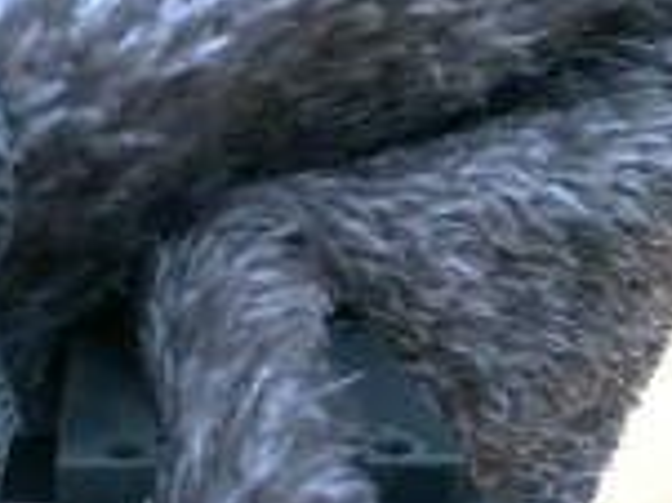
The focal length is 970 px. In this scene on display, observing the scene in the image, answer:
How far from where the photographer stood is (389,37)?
0.294ft

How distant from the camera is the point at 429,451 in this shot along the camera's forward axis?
0.08m

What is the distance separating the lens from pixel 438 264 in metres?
0.10

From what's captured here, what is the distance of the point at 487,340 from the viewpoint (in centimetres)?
10.3

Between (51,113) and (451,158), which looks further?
(451,158)

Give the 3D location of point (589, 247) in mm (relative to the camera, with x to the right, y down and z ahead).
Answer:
(24, 0, 103)

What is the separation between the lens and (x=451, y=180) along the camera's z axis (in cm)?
9.7

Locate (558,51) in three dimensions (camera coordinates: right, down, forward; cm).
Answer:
(2.1, -1.9, 10.2)

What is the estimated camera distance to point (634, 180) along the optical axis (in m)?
0.10

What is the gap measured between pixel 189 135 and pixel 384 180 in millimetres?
22

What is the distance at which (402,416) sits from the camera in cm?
8.3

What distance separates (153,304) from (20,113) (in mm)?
23

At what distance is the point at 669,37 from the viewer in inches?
4.10

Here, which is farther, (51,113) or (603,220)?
(603,220)

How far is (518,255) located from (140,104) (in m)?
0.04

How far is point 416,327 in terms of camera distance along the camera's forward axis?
9.9 cm

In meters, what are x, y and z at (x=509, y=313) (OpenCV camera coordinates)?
(0.017, 0.006, 0.103)
